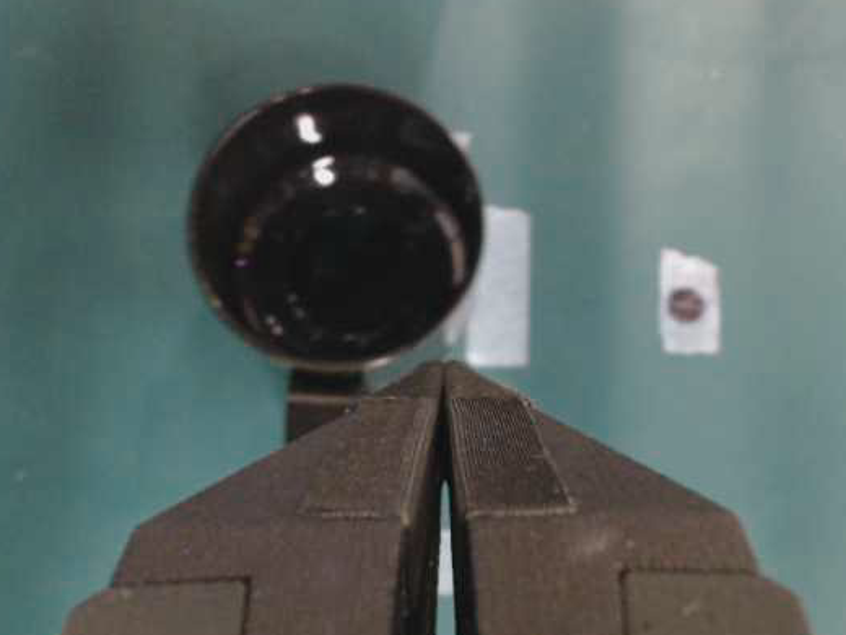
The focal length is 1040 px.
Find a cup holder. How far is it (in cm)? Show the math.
Location: (335, 225)
Endpoints: (254, 112), (419, 341)
Apparent size = sqrt((419 - 254)**2 + (341 - 112)**2) = 282 px
Actual size ~ 7.7 cm
Distance from the camera = focal length * actual size / apparent size = 1040 * 7.7 / 282 = 28.4 cm
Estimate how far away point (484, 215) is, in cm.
24.3
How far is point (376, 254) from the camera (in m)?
0.30
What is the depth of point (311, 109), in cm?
26.6
